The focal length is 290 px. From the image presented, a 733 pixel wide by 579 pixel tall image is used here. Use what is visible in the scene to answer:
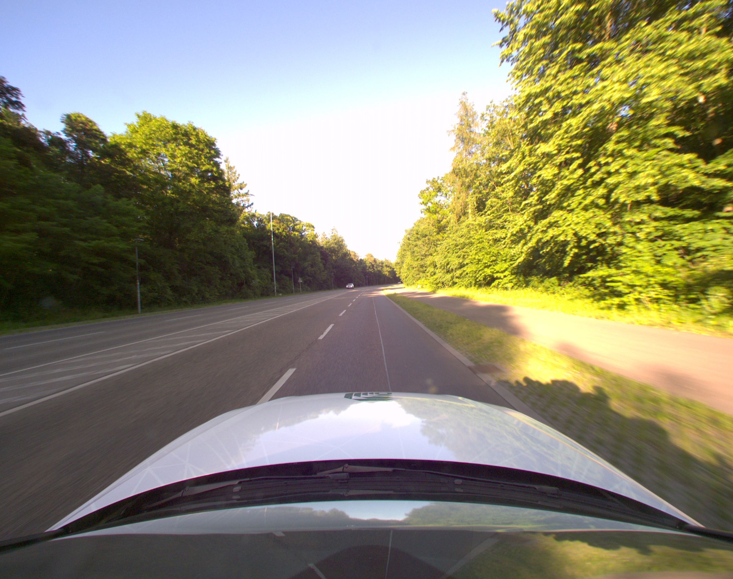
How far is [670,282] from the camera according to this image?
29.0ft

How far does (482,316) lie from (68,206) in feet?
68.5

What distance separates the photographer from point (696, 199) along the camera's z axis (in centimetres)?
1323

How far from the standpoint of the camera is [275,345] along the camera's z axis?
7.61 m

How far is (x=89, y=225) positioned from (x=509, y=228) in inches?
885

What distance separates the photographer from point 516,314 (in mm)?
12179

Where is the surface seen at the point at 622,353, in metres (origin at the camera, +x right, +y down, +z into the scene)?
(4.85, 1.20, 5.62)

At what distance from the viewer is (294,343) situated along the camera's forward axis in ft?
25.6

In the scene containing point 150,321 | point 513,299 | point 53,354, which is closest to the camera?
point 53,354

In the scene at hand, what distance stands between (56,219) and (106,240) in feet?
8.39

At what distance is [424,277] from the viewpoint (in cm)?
4804

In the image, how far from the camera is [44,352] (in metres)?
7.65

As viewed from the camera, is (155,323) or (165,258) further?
(165,258)

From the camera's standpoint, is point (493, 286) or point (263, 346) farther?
point (493, 286)

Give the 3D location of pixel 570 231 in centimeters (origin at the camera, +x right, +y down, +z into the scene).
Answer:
(784, -221, 1124)

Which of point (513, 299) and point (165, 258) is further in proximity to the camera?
point (165, 258)

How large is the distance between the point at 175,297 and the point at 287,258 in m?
27.3

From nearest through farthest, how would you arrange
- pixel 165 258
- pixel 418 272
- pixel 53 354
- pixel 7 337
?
1. pixel 53 354
2. pixel 7 337
3. pixel 165 258
4. pixel 418 272

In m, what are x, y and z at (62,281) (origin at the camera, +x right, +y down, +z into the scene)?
(-19.51, -0.48, 18.55)

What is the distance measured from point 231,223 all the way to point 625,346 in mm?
32541

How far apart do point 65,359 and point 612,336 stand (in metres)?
12.9

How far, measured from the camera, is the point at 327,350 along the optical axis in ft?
22.8

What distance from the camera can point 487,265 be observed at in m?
22.6
